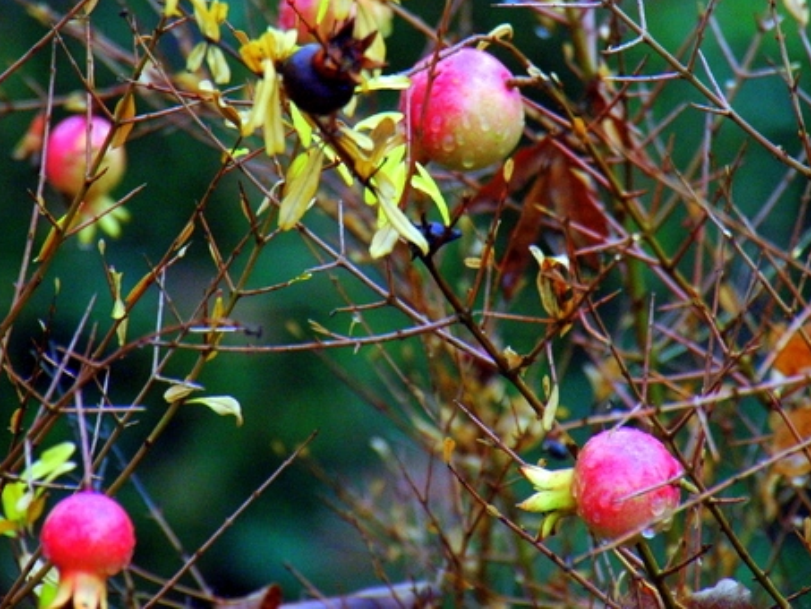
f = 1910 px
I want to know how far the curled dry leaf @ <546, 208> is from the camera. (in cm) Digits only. 82
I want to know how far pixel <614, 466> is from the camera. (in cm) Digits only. 68
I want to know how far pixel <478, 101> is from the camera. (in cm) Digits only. 69
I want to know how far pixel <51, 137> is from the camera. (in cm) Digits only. 96
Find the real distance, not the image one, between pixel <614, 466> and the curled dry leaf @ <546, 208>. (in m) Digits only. 0.16
